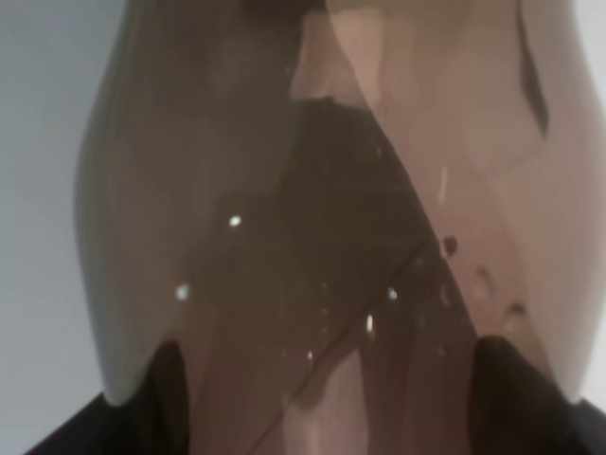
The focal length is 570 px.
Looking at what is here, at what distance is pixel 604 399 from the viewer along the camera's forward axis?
0.26 m

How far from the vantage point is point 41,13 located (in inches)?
10.99

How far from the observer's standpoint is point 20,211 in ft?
0.94

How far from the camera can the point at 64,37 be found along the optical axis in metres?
0.28

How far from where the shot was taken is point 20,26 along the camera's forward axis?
10.99 inches

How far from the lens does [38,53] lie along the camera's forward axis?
0.920ft

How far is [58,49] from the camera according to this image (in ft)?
0.92

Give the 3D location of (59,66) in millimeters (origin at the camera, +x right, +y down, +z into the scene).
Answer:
(-117, -76, 280)

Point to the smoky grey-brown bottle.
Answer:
(321, 218)

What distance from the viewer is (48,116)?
28.2cm
